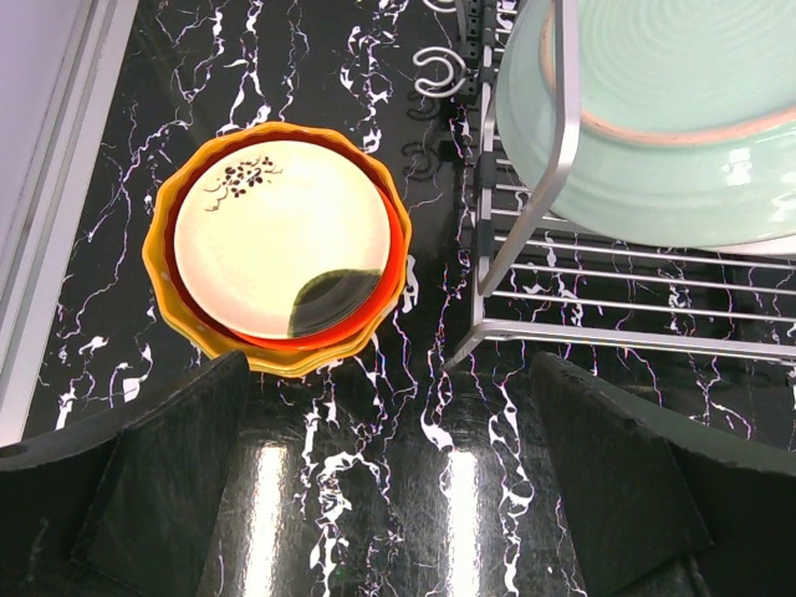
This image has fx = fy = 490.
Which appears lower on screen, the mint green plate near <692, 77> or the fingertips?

The fingertips

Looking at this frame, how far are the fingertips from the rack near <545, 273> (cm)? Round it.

About 31 cm

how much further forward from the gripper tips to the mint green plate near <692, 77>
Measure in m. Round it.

About 0.10 m

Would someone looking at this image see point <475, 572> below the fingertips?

Yes

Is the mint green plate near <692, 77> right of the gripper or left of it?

Right

